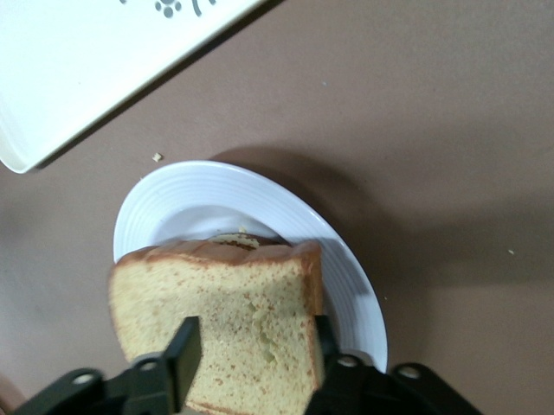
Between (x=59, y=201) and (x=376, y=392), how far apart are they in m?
0.35

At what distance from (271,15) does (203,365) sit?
0.681ft

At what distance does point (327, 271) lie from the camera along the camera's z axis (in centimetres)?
18.3

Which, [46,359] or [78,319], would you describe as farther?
[46,359]

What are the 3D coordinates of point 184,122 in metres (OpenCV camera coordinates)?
(-0.066, -0.060, 0.233)

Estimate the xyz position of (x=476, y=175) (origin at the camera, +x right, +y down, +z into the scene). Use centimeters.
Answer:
(9.7, -1.6, 16.3)

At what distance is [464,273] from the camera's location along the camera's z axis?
181 millimetres

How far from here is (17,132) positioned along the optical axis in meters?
0.33

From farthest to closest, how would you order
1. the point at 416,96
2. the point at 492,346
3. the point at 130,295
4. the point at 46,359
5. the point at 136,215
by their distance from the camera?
the point at 46,359 > the point at 136,215 > the point at 130,295 > the point at 492,346 > the point at 416,96

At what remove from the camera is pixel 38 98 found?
0.964 feet

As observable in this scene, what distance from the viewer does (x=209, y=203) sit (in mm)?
209

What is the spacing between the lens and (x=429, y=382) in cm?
10.1

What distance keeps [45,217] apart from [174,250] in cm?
25.0

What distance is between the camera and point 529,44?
0.454 ft

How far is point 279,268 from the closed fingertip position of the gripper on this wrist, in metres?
0.03

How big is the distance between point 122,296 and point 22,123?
0.738ft

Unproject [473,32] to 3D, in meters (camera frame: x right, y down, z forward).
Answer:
(0.085, -0.077, 0.145)

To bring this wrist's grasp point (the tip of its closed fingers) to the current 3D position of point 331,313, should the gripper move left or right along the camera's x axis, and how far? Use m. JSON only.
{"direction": "right", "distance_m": 0.042}

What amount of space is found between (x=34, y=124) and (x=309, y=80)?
0.27 meters

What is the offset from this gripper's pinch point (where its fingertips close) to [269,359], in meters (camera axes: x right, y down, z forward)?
(0.006, 0.023, 0.020)

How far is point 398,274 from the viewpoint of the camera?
7.82 inches

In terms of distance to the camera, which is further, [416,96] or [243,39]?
[243,39]

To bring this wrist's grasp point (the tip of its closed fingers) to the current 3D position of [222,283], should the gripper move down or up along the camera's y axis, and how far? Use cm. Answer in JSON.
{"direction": "up", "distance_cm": 2.0}

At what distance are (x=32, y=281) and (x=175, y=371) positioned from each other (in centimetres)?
41.3

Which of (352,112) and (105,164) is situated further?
(105,164)

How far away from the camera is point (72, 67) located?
262 mm

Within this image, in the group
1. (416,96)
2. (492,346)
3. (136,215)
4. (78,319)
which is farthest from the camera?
(78,319)
